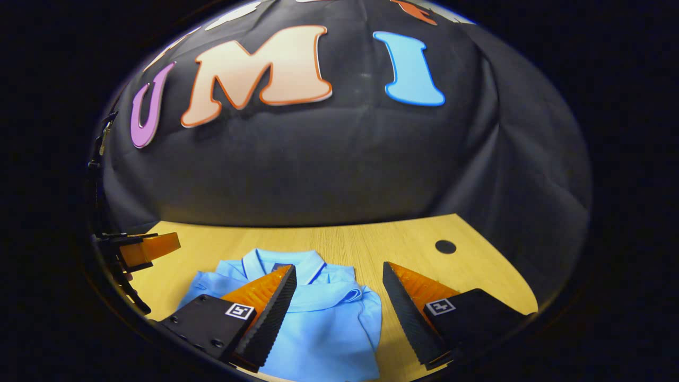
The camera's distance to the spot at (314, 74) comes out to 24.8 cm.
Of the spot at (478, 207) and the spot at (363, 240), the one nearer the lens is the spot at (363, 240).
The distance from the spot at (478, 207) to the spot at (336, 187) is 55.7 cm.
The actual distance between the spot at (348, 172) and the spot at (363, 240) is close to 16.9 cm.
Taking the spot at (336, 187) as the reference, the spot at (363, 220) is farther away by 5.6 cm.
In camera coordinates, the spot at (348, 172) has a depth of 35.4 cm.
